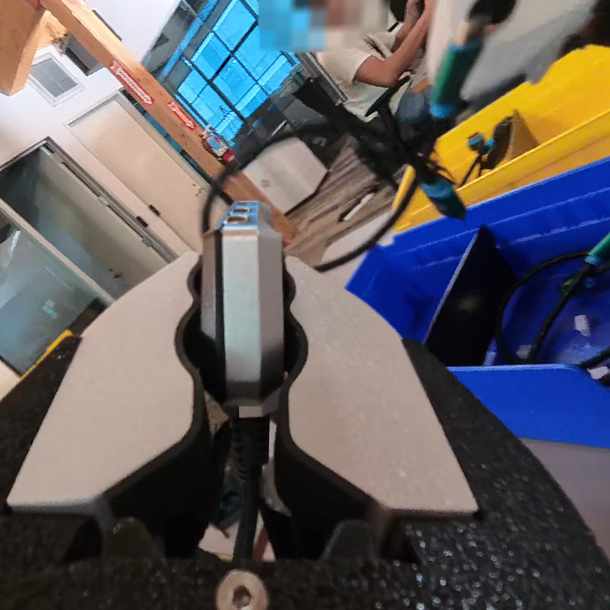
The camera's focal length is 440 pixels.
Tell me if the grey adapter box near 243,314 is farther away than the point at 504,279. no
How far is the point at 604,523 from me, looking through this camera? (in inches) 12.1 inches
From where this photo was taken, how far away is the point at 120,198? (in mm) 4500 millimetres
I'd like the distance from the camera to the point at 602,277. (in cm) 44.3 centimetres
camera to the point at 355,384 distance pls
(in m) 0.086 metres
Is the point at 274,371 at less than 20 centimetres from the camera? yes
